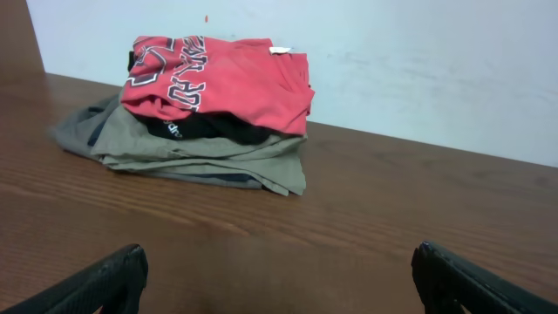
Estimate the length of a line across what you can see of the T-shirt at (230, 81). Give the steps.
True size ≈ 23.1 cm
Endpoints: (130, 70), (312, 90)
Apparent size = √((312 − 130)² + (90 − 70)²) = 183 px
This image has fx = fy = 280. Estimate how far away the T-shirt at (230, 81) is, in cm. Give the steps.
Distance = focal length × true size ÷ apparent size = 280 × 23.1 ÷ 183 = 35.3 cm
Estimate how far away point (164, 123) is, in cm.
35.3
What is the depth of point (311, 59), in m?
0.57
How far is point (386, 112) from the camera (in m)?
0.61
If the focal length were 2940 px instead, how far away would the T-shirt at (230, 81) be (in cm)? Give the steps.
Distance = focal length × true size ÷ apparent size = 2940 × 23.1 ÷ 183 = 371.1 cm
